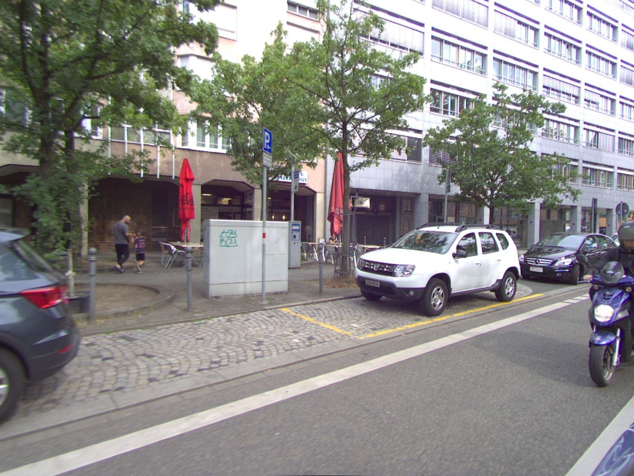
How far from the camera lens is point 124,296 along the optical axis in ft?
25.4

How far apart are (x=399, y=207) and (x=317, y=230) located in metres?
8.14

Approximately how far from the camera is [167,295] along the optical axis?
24.2 feet

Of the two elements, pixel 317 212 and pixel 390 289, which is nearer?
pixel 390 289

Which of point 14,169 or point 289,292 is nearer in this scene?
point 289,292

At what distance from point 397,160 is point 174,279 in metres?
17.0

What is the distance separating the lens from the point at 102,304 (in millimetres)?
6999

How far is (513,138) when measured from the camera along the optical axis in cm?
2045

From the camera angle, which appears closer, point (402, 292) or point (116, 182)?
point (402, 292)

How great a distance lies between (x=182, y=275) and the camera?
11.1 metres

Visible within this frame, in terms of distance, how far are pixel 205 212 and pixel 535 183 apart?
1724 centimetres

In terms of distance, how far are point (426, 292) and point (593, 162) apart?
117 ft

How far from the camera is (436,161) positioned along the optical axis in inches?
1106

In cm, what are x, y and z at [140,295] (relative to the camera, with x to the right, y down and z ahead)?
(-348, 109, 781)

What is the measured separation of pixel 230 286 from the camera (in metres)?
7.89

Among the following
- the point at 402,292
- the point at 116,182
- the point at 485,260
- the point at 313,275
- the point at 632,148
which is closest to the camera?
the point at 402,292

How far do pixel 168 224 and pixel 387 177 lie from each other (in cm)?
1255

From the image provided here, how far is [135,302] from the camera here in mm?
7276

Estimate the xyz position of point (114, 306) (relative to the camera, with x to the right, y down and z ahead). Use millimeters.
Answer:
(-3523, 1137, 6920)

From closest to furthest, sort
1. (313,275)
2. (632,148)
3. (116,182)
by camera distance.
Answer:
1. (313,275)
2. (116,182)
3. (632,148)

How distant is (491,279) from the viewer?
830 centimetres

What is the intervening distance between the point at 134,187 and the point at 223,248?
13981 millimetres

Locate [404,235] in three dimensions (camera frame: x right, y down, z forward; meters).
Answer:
(1.97, -0.04, 8.80)
